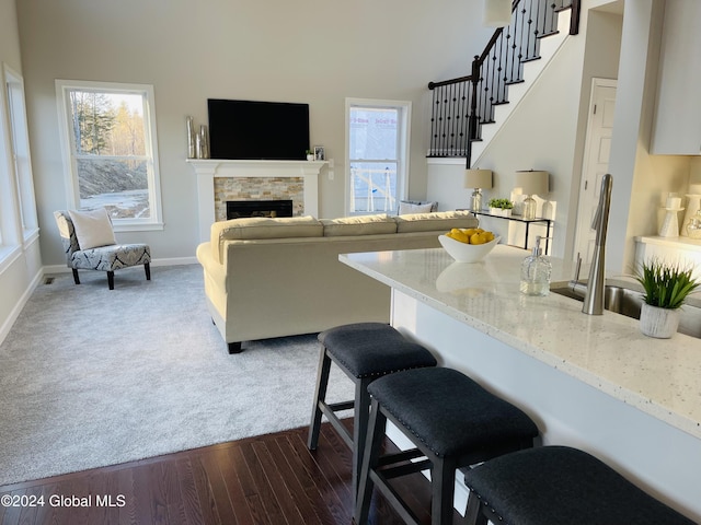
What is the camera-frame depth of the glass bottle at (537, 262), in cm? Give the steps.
Opposite edges: (539, 236), (533, 295)
Real size across the line of sight ≈ 21.5 cm
Size in the image = √((539 - 533)² + (295 - 236)²) = 59 px
Focal length ≈ 520 px
Distance = focal length × real size / size in the image = 520 × 21.5 / 59 = 189.5 cm
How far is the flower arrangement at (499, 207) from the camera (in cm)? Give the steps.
Opposite edges: (488, 207), (513, 207)
Real size across the line of sight ≈ 29.8 cm
Size in the image = 513 - 488 = 25 px
Distance = focal length × real size / size in the image = 520 × 29.8 / 25 = 619.8 cm
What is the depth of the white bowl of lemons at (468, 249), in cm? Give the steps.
Opposite edges: (438, 241), (499, 239)
Real size across the line of sight ≈ 28.1 cm
Size in the image = √((499 - 438)² + (241 - 239)²) = 61 px
Distance = focal length × real size / size in the image = 520 × 28.1 / 61 = 239.5 cm
